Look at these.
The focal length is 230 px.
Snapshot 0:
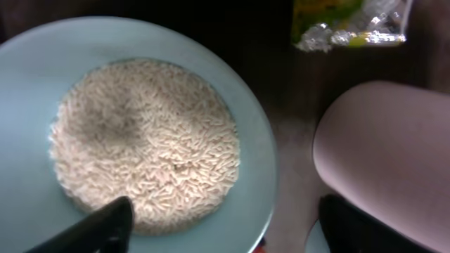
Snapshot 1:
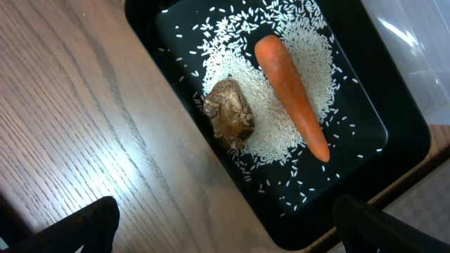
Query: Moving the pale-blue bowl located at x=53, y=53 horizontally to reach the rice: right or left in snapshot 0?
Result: right
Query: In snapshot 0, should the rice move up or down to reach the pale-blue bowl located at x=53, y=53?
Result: up
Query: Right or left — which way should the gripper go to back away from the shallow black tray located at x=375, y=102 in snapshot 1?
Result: left
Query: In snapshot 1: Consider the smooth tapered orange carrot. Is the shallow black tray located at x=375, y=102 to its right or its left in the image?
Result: right
